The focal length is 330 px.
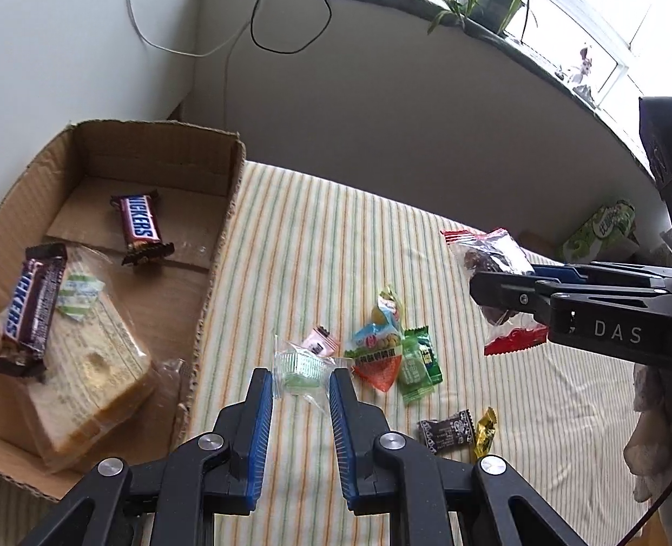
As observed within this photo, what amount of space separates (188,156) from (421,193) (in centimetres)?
66.0

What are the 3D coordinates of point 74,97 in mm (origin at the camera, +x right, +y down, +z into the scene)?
(-263, -192, 230)

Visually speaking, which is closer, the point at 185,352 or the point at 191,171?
the point at 185,352

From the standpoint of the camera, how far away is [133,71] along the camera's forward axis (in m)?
0.33

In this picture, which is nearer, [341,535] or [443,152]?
[341,535]

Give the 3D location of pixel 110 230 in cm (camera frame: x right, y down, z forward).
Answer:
(-17.7, -3.6, 21.9)

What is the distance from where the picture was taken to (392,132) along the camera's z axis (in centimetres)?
67.1

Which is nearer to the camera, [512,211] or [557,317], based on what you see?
[557,317]

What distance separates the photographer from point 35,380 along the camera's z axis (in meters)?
0.12

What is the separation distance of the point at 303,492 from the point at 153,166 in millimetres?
278

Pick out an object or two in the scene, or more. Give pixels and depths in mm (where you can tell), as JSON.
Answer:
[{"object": "clear wrapper", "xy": [301, 373]}, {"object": "cardboard box", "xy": [221, 236]}, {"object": "striped tablecloth", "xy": [308, 236], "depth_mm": 282}]

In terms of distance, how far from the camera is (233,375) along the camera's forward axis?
0.20 m

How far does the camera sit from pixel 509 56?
0.49 m

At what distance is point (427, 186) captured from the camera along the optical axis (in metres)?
0.79

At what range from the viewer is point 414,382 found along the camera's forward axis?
9.17 inches

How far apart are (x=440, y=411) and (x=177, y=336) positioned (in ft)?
0.65

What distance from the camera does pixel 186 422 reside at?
123 mm

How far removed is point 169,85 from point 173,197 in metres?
0.38
